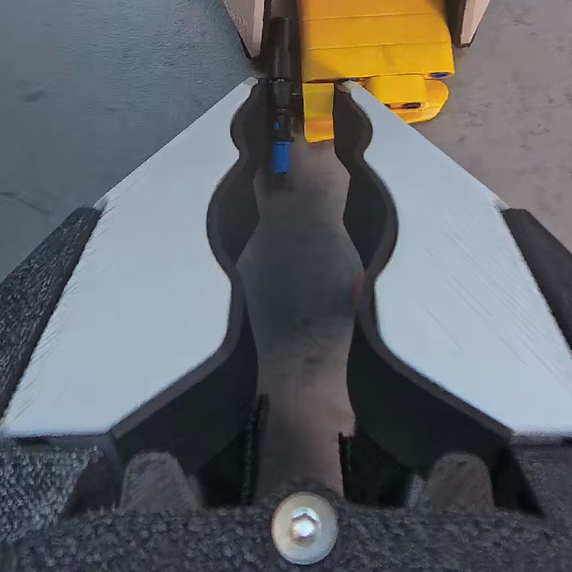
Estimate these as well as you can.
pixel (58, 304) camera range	81 millimeters
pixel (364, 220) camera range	107 millimeters
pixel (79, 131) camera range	151 millimeters
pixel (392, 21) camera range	138 millimeters
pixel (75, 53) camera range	150 millimeters
